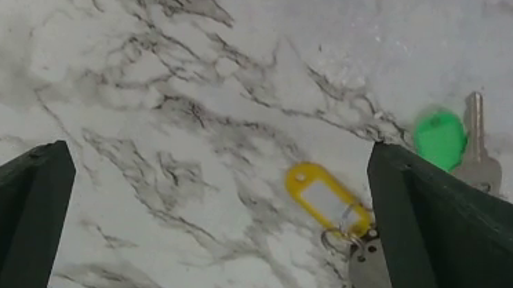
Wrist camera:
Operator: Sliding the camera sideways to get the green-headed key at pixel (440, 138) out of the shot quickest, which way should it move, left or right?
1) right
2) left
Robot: 2) left
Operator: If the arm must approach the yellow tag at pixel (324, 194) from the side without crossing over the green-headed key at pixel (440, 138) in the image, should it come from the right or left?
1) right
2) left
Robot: 2) left
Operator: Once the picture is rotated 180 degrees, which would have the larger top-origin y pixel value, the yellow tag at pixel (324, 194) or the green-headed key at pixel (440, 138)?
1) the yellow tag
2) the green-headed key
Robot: 2) the green-headed key
